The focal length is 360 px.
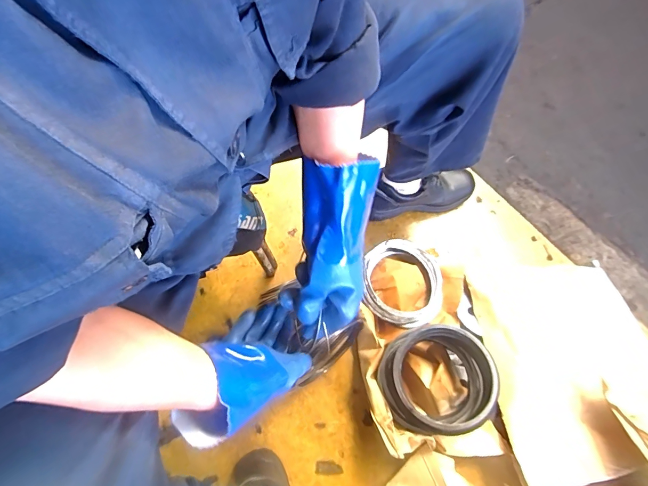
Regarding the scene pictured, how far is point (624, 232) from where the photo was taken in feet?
2.821

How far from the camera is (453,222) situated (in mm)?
848

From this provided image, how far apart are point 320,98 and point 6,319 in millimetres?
290

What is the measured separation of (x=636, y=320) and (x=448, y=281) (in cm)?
37.6

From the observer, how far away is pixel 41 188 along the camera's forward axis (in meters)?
0.127

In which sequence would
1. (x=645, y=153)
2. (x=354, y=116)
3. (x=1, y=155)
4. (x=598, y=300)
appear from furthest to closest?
(x=645, y=153) > (x=598, y=300) > (x=354, y=116) > (x=1, y=155)

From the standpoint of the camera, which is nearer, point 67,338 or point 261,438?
point 67,338

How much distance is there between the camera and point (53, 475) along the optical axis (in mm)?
253

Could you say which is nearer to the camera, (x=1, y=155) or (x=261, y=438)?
(x=1, y=155)

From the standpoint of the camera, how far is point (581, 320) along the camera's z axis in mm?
762

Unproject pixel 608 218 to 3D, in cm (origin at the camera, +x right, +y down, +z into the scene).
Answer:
(66.0, -5.7, 88.1)

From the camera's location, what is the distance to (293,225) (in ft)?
2.642

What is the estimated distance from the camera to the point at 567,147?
0.932 m

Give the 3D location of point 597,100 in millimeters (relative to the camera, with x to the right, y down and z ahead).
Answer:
(682, -357, 945)

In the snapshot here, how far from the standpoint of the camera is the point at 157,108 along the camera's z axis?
18.7 centimetres

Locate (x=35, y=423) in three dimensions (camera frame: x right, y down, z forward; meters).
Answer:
(-0.212, 0.133, 0.256)

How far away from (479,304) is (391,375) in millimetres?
236

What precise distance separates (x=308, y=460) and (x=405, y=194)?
546 millimetres

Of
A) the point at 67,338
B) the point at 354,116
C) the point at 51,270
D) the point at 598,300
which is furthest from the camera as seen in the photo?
the point at 598,300

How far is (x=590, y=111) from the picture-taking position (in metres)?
0.934

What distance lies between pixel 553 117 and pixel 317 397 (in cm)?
87.5

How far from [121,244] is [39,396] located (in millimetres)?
157

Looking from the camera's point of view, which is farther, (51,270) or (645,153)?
(645,153)
